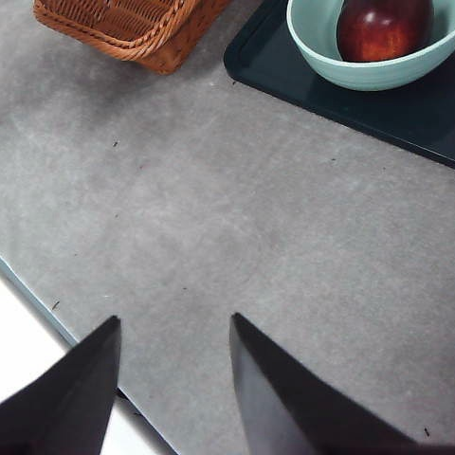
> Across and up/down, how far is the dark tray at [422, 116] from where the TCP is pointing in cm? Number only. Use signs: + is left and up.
(-17.0, 3.6)
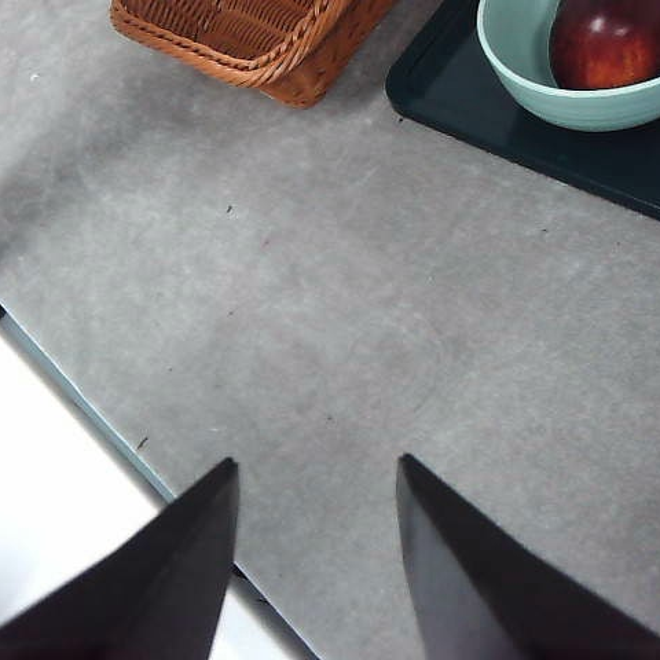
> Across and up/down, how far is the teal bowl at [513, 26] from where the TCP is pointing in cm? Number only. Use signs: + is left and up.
(-10.3, 10.1)
